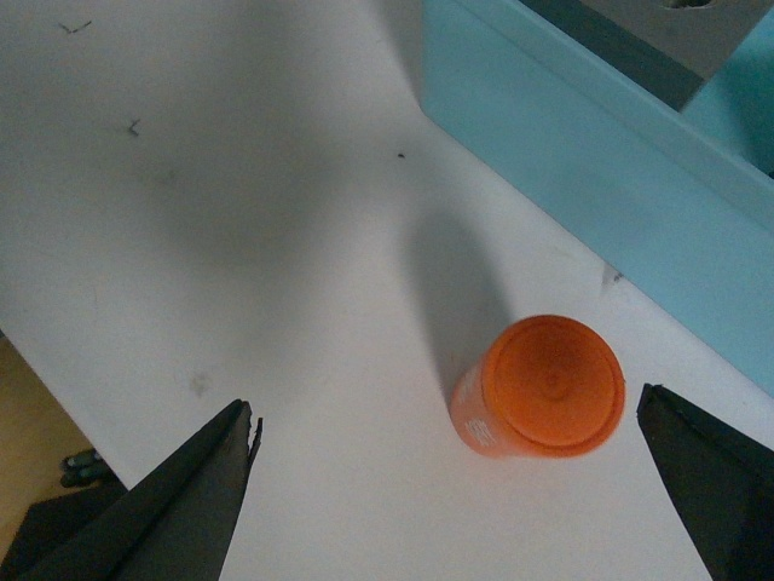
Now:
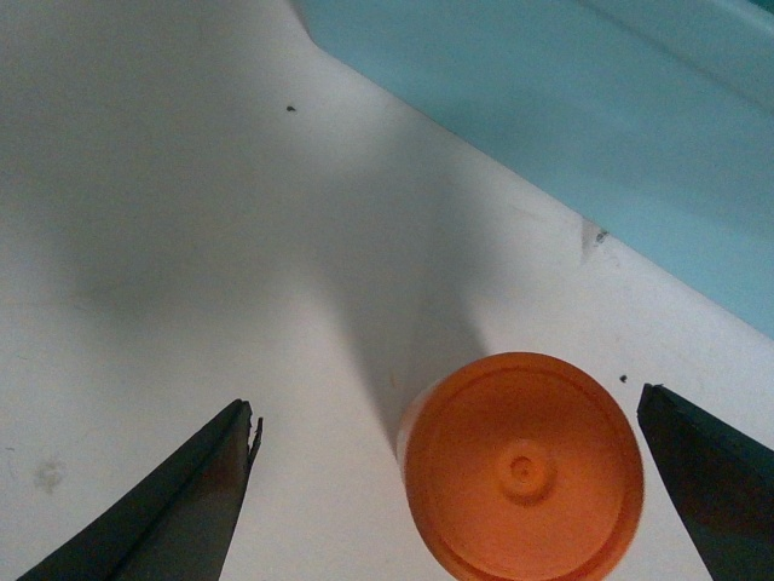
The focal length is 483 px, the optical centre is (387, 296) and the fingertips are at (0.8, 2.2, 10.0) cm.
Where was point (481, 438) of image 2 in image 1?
[531, 360]
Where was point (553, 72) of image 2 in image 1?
[599, 159]
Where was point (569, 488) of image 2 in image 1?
[579, 397]
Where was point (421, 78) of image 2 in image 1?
[501, 148]
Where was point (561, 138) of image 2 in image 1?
[597, 203]
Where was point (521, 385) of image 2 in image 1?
[559, 336]
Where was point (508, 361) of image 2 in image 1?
[552, 321]
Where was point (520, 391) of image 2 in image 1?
[558, 339]
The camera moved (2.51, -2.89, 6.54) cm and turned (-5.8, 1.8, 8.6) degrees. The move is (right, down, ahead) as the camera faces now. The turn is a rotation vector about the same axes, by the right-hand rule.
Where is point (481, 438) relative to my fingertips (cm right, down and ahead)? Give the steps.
Same point in image 1: (531, 360)
Lens distortion: small
With the camera's turn undone = (531, 360) rotated by (5.8, -1.8, -8.6) degrees = (518, 290)
Shift in y = 290 - 438 = -148 px
Pixels from centre = 290 - 296 = -6 px
Depth = (focal length * move down - pixels from centre * move ahead) / shift = (483 * (-2.89) - (-6) * 6.54) / (-148) = (-1395.87 - (-39.24)) / (-148) = -1356.63 / (-148) = 9.2 cm
Right of the camera = (x - centre x) * depth / focal length = (481 - 387) * 9.2 / 483 = 1.8 cm
Down from the camera = (y - centre y) * depth / focal length = (438 - 296) * 9.2 / 483 = 2.7 cm
From the fingertips = (right, down, depth) - fingertips = (1.8, 2.7, 9.2) - (0.8, 2.2, 10.0) = (1.0, 0.5, -0.8) cm
Would the fingertips close on that exact spot? yes
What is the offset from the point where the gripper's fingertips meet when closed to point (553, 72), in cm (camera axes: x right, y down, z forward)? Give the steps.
Same point in image 1: (599, 159)
Lens distortion: small
With the camera's turn undone = (599, 159) rotated by (5.8, -1.8, -8.6) degrees = (562, 76)
Shift in x = 562 - 553 = 9 px, too small to triangulate
Estimated depth ≈ 12.7 cm
Right of the camera = (x - centre x) * depth / focal length = (553 - 387) * 12.7 / 483 = 4.4 cm
Down from the camera = (y - centre y) * depth / focal length = (72 - 296) * 12.7 / 483 = -5.9 cm
From the fingertips = (right, down, depth) - fingertips = (4.4, -5.9, 12.7) - (0.8, 2.2, 10.0) = (3.6, -8.1, 2.7) cm
Would the fingertips close on that exact spot? no
